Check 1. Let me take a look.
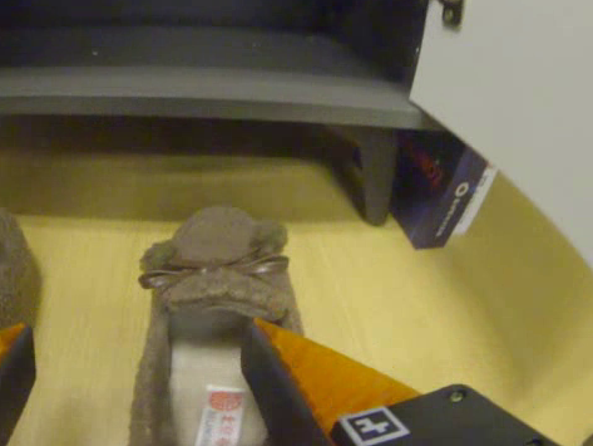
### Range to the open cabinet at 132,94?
Approximately 22.7 centimetres

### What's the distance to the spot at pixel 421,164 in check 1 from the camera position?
Approximately 35.2 centimetres

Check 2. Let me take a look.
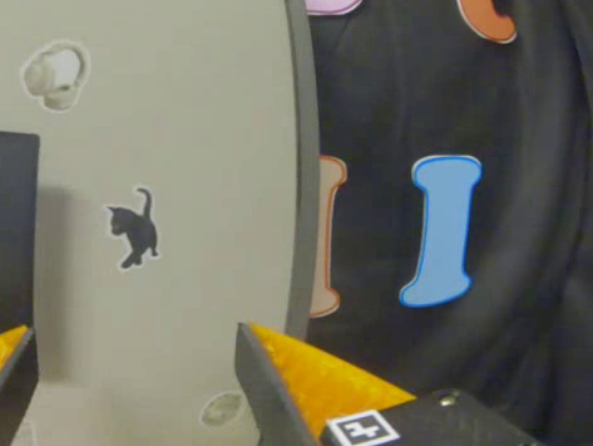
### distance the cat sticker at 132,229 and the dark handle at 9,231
Approximately 8.3 centimetres

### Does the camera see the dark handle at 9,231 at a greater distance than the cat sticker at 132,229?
No

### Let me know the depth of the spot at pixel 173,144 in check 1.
Approximately 43.1 centimetres

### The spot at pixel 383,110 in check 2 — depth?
Approximately 70.9 centimetres

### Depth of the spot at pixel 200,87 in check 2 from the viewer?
Approximately 27.1 centimetres

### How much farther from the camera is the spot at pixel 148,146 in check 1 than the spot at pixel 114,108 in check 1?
Approximately 19.1 centimetres

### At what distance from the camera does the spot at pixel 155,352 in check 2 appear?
Approximately 27.2 centimetres

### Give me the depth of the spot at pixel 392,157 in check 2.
Approximately 72.4 centimetres

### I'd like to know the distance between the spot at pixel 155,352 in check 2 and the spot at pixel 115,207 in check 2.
Approximately 12.6 centimetres

